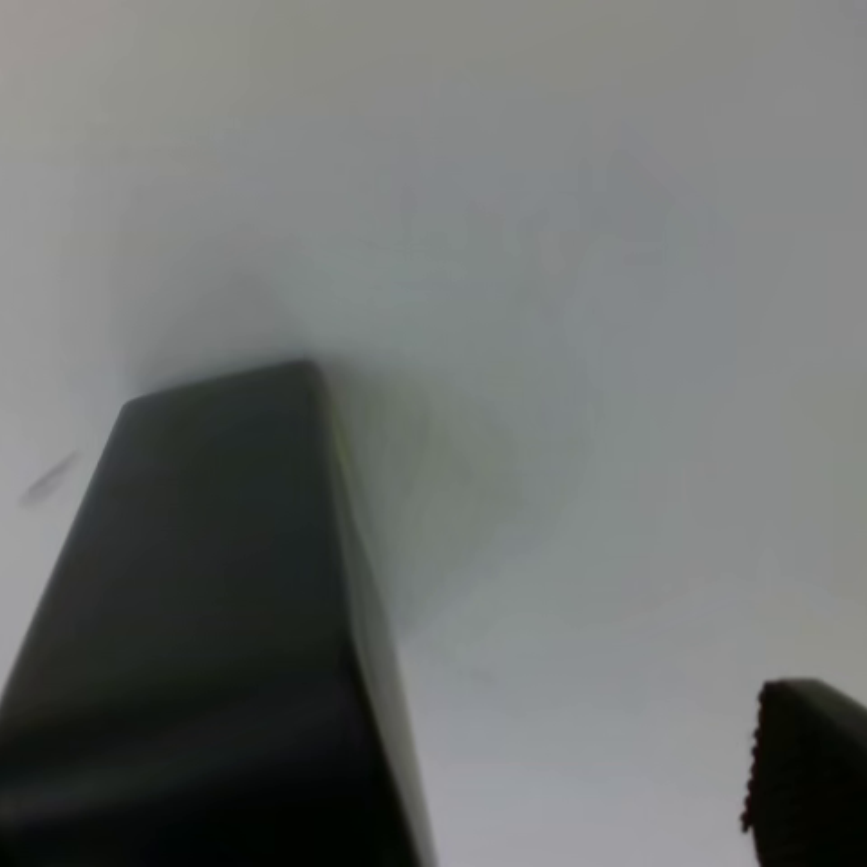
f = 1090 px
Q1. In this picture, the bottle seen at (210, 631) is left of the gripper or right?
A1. left

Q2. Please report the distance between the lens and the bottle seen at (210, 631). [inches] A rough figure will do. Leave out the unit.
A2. 4

